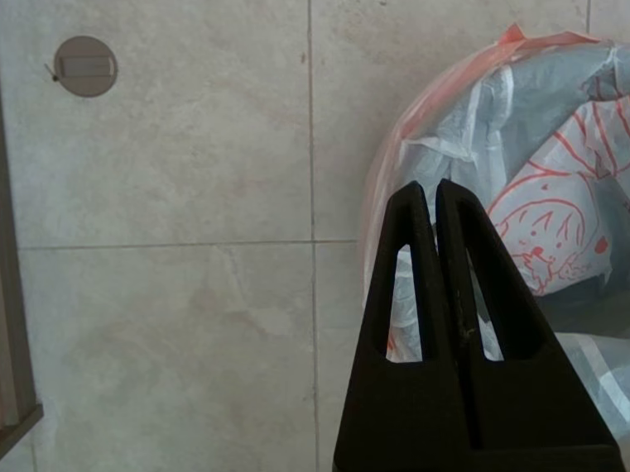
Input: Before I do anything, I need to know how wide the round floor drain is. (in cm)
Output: 5.9
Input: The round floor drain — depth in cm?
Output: 54.3
